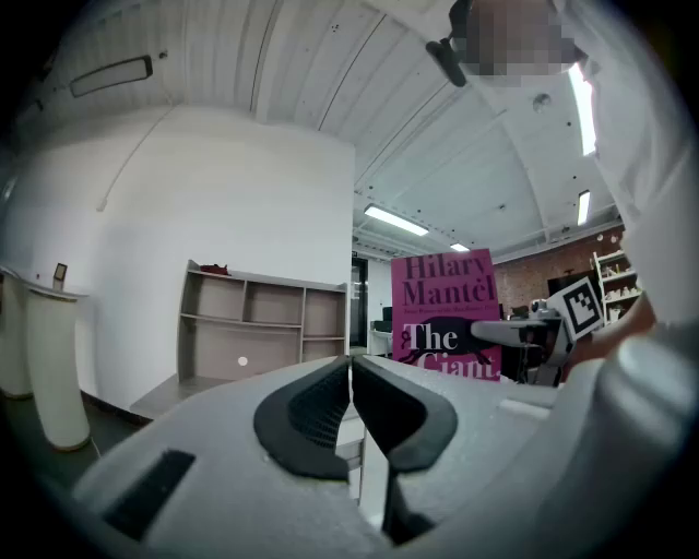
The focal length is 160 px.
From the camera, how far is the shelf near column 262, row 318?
The camera is separated from the shelf near column 262, row 318 by 0.910 m.
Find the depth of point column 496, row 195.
The camera sees point column 496, row 195 at a depth of 1.959 m.
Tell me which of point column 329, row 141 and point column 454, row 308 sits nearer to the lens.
Of point column 454, row 308 and point column 329, row 141, the one nearer the lens is point column 454, row 308.
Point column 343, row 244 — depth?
The distance between the lens and point column 343, row 244 is 1.275 m.
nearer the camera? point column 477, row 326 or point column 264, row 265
In the depth comparison of point column 477, row 326 and point column 264, row 265, the closer one is point column 477, row 326.
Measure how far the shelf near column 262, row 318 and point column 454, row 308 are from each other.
In the real scene, the shelf near column 262, row 318 and point column 454, row 308 are separated by 0.994 m, point to point.
